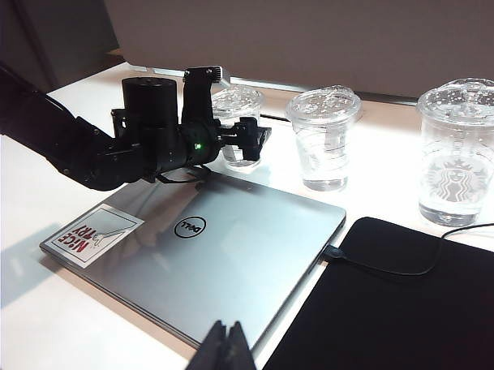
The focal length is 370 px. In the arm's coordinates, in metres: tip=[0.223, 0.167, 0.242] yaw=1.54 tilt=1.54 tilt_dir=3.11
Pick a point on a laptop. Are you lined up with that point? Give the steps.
Laptop: at (195, 255)
Going straight down, the gripper lands: below the picture
Error right in the picture ≈ -0.095 m
Error up in the picture ≈ 0.253 m
Picture right, in the arm's axes = (cos(yaw), sin(yaw)) = (cos(1.54), sin(1.54)) = (0.031, 1.000)
Picture up, in the arm's axes = (-sin(yaw), cos(yaw)) = (-1.000, 0.031)
Move = error right × picture right + error up × picture up = -0.095 × (0.031, 1.000) + 0.253 × (-1.000, 0.031) = (-0.256, -0.087) m
Target = tip + move = (0.223, 0.167) + (-0.256, -0.087) = (-0.033, 0.080) m
Distance to move = √((-0.256)² + (-0.087)²) = 0.270 m
Lined up (within 0.02 m)? 0.270 ≥ 0.02, so no
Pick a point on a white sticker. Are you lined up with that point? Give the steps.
White sticker: at (82, 243)
Going straight down, the gripper lands: below the picture
Error right in the picture ≈ -0.245 m
Error up in the picture ≈ 0.291 m
Picture right, in the arm's axes = (cos(yaw), sin(yaw)) = (cos(1.54), sin(1.54)) = (0.031, 1.000)
Picture up, in the arm's axes = (-sin(yaw), cos(yaw)) = (-1.000, 0.031)
Move = error right × picture right + error up × picture up = -0.245 × (0.031, 1.000) + 0.291 × (-1.000, 0.031) = (-0.299, -0.236) m
Target = tip + move = (0.223, 0.167) + (-0.299, -0.236) = (-0.076, -0.069) m
Distance to move = √((-0.299)² + (-0.236)²) = 0.381 m
Lined up (within 0.02 m)? 0.381 ≥ 0.02, so no
